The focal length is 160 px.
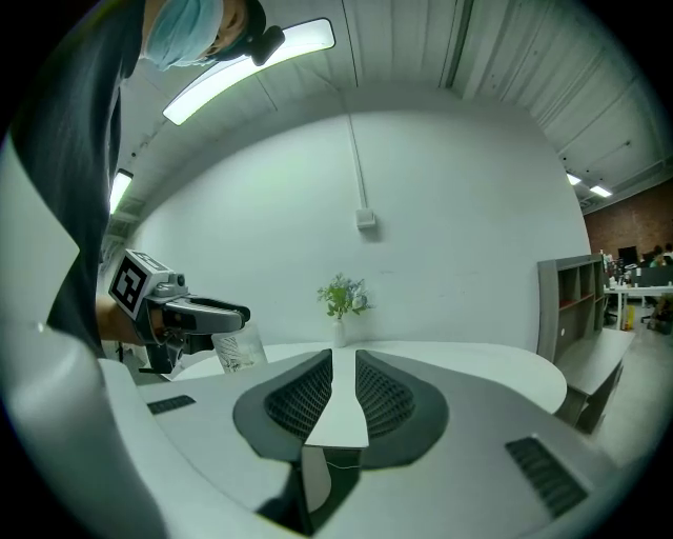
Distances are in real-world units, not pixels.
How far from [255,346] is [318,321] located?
629 millimetres

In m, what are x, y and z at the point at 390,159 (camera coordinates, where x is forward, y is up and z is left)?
(0.801, 0.645, -0.314)

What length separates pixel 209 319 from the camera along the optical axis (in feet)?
0.538

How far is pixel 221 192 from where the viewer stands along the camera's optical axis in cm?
104.9

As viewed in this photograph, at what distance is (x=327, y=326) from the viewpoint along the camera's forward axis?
794 mm

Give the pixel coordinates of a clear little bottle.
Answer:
(237,348)

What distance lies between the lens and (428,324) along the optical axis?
2.268 ft

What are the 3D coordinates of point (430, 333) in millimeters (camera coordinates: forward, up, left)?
(685, -314, -458)

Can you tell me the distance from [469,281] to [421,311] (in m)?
0.303

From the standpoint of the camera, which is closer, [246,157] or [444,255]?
[444,255]

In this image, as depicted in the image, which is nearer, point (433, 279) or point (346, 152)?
point (433, 279)

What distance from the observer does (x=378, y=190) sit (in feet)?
2.621

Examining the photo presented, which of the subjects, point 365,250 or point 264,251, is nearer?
point 365,250

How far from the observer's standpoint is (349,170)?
33.21 inches

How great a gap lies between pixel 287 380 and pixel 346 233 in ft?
2.579

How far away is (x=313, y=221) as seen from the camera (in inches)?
33.64

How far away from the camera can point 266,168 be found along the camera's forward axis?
38.25 inches

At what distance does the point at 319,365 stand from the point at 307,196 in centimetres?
94.2
